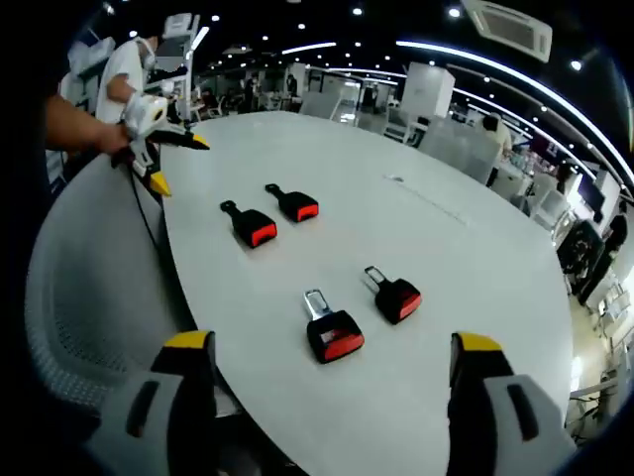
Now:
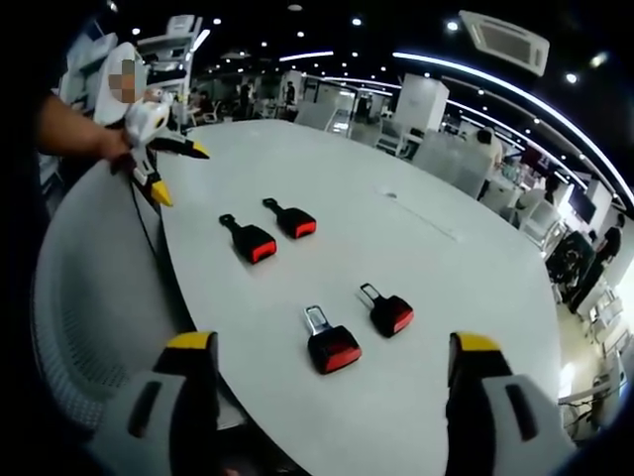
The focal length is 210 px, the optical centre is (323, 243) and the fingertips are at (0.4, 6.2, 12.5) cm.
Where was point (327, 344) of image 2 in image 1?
[326, 330]
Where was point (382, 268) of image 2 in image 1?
[389, 249]
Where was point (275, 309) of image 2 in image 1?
[274, 294]
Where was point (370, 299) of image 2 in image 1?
[375, 283]
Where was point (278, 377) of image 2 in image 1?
[275, 366]
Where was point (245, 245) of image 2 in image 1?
[245, 229]
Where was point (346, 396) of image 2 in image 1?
[346, 387]
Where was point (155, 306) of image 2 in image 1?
[153, 296]
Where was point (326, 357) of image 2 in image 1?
[325, 344]
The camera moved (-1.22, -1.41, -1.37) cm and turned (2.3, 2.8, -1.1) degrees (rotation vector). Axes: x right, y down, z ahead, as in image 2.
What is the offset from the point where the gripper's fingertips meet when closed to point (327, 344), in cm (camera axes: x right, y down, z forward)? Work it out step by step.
Match in image 1: (326, 330)
Lens distortion: small
Corrected for the turn = (326, 330) rotated by (-2.3, -2.8, 1.1) degrees = (314, 340)
Disparity in x = 314 - 327 = -13 px
Pixels from centre = 314 - 323 = -9 px
Depth = (focal length * move right - pixels from centre * move ahead) / disparity = (210 * (-1.22) - (-9) * (-1.37)) / (-13) = (-256.2 - 12.33) / (-13) = -268.53 / (-13) = 20.7 cm
Right of the camera ≈ 0.3 cm
Down from the camera ≈ 10.8 cm
Offset = (right, down, depth) - fingertips = (0.3, 10.8, 20.7) - (0.4, 6.2, 12.5) = (-0.1, 4.6, 8.2) cm
Between the fingers? no
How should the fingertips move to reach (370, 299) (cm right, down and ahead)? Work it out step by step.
Match in image 1: (375, 283)
Lens distortion: small
Corrected for the turn = (375, 283) rotated by (-2.3, -2.8, 1.1) degrees = (364, 292)
Disparity in y = 292 - 299 = -7 px, too small to triangulate
Estimated depth ≈ 29.8 cm
Right of the camera ≈ 7.0 cm
Down from the camera ≈ 8.3 cm
Offset = (right, down, depth) - fingertips = (7.0, 8.3, 29.8) - (0.4, 6.2, 12.5) = (6.6, 2.1, 17.3) cm
Between the fingers? no
